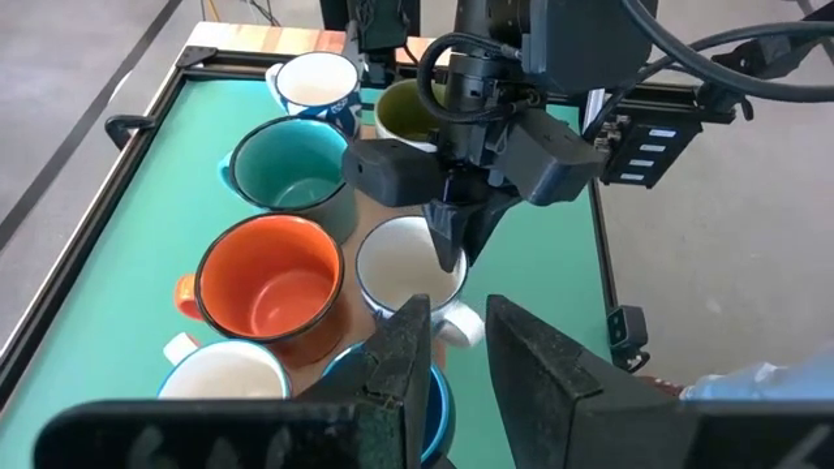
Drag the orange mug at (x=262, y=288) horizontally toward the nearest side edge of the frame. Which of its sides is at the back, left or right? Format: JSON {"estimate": "right"}
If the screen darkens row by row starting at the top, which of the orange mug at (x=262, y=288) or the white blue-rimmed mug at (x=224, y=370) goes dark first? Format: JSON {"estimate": "the orange mug"}
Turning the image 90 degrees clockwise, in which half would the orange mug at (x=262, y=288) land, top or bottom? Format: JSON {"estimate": "top"}
